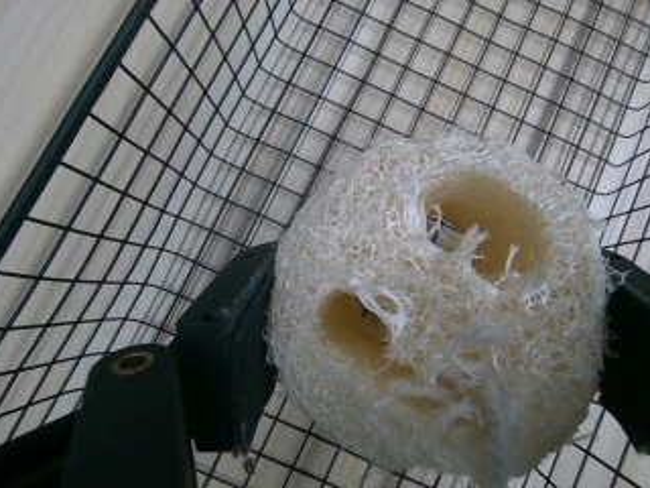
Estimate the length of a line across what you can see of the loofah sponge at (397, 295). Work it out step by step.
Physical size ≈ 5.9 cm
Edge pixels: (275, 271), (603, 337)
Apparent size = √((603 − 275)² + (337 − 271)²) = 335 px
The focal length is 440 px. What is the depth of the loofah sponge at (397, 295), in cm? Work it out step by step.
Depth = focal length × physical size / apparent size = 440 × 5.9 / 335 = 7.7 cm
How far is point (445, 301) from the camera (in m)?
0.073
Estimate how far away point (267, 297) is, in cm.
8.2
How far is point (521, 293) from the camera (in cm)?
7.3
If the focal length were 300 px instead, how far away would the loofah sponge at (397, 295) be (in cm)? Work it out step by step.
Depth = focal length × physical size / apparent size = 300 × 5.9 / 335 = 5.3 cm
